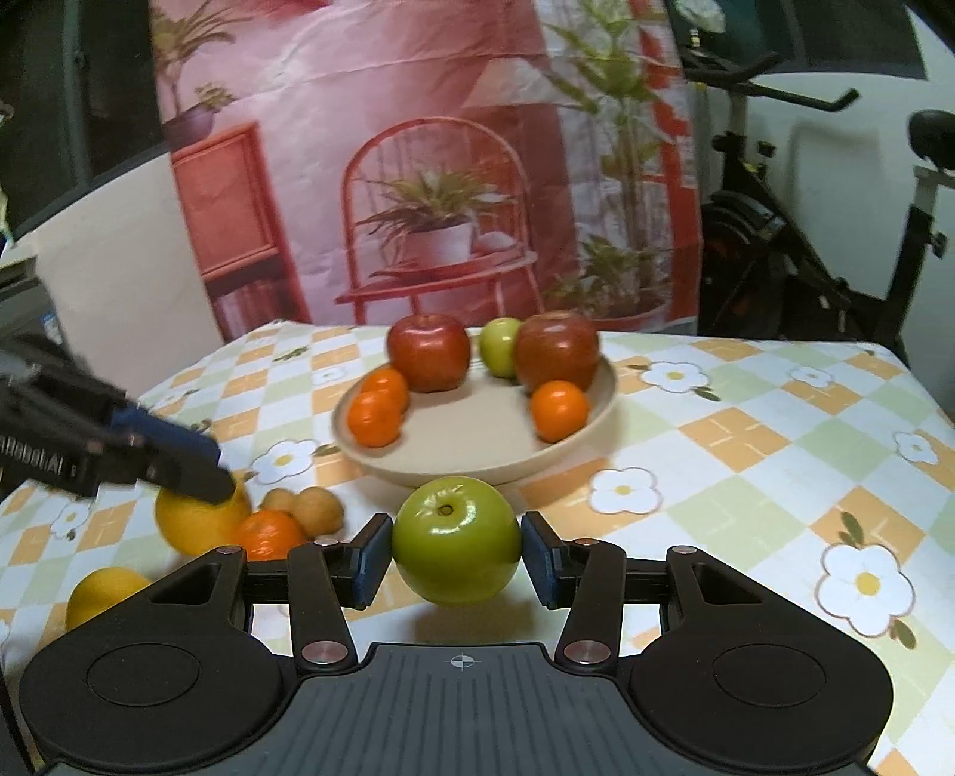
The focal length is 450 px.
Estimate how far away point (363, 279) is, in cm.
90.9
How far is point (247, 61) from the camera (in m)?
0.614
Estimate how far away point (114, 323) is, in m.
1.030
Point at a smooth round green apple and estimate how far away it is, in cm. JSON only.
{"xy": [457, 547], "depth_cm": 12.7}
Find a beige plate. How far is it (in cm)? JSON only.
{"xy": [477, 433], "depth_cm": 28.9}
